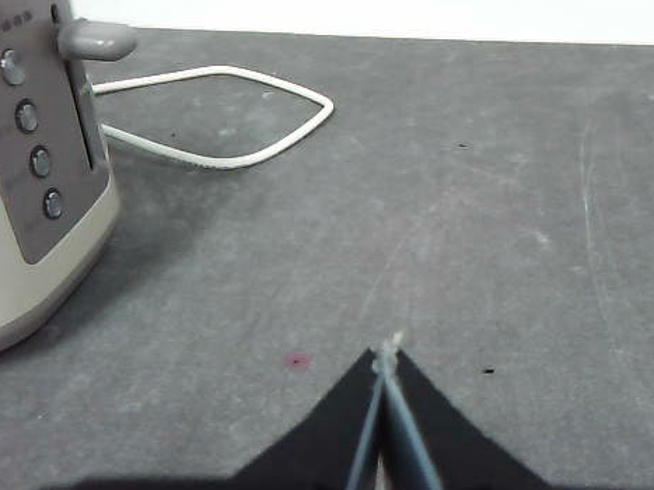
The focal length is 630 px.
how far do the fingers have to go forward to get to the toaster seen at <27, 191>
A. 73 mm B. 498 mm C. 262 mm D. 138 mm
D
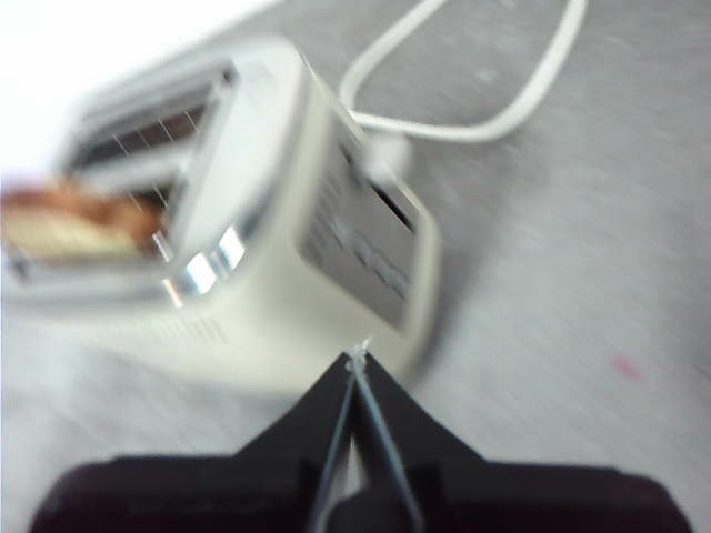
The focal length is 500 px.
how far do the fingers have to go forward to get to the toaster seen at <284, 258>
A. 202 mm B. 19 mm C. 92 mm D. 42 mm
C
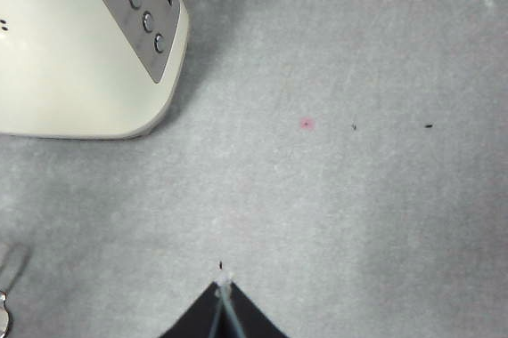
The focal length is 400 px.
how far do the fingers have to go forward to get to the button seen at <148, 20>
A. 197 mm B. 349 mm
A
